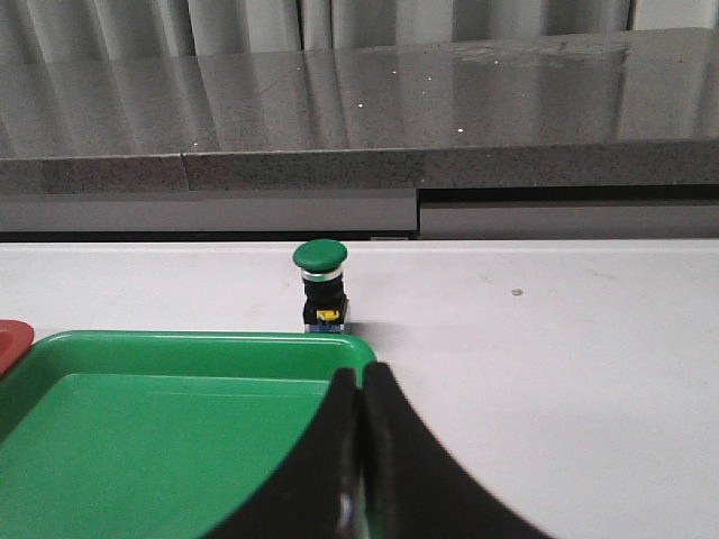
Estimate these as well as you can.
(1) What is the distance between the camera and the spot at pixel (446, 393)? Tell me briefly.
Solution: About 36.5 centimeters.
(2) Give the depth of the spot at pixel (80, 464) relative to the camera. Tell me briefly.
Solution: Approximately 33.3 centimeters.
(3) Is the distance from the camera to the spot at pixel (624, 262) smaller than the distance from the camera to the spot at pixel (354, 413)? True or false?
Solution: false
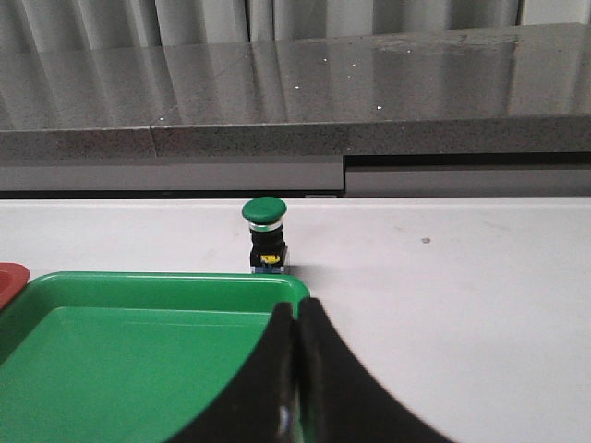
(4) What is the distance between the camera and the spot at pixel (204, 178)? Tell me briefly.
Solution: About 57.6 centimeters.
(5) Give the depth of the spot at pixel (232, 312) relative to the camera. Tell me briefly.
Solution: Approximately 38.7 centimeters.
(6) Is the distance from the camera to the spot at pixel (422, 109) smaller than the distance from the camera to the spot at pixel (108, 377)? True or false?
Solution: false
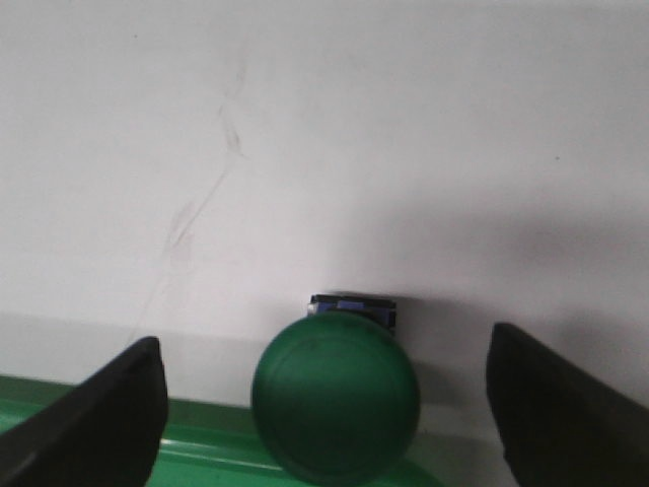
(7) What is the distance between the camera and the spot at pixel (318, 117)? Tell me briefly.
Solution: About 20.1 centimeters.
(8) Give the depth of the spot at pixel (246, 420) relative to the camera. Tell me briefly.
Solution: Approximately 19.0 centimeters.
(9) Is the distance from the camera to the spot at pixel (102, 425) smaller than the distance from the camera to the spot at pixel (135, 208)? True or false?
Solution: true
